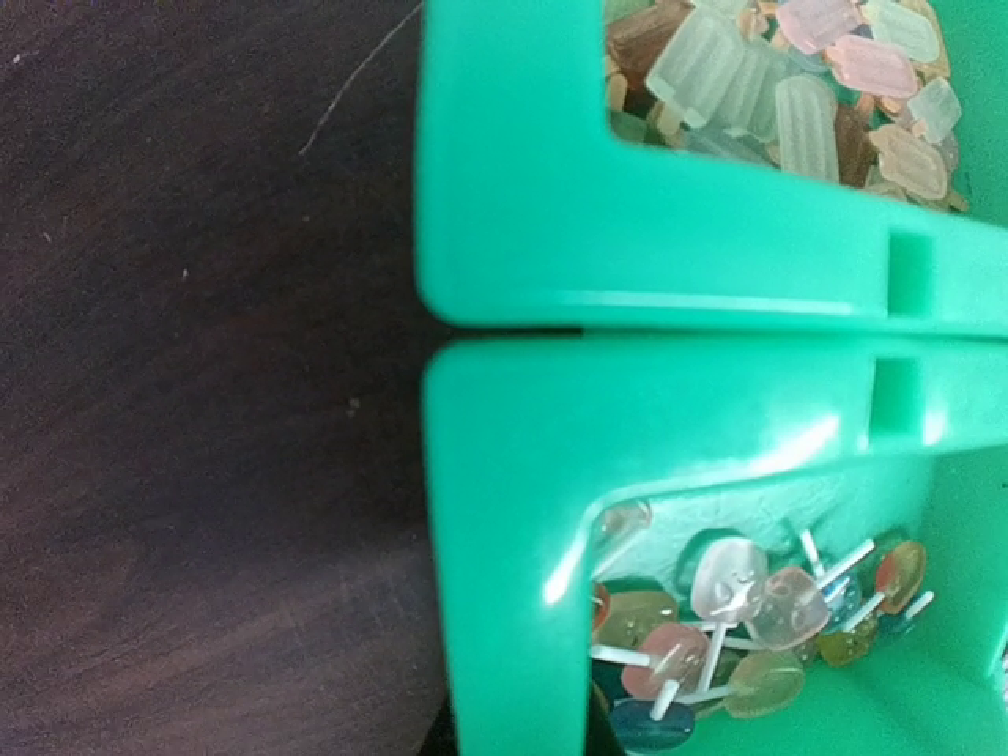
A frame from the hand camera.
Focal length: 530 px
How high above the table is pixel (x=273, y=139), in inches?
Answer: 0.0
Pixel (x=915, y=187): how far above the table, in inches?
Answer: 0.6
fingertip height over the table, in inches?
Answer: 1.4
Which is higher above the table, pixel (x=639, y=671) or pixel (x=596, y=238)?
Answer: pixel (x=596, y=238)
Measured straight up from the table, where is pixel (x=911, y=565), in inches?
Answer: 0.6
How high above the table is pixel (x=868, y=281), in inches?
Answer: 3.2
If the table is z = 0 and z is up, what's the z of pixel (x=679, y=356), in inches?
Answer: 3.1
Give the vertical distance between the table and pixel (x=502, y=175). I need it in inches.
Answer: 3.1
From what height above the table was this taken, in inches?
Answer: 4.5
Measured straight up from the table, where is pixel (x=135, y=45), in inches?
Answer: 0.0
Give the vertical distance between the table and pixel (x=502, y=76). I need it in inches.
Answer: 3.1
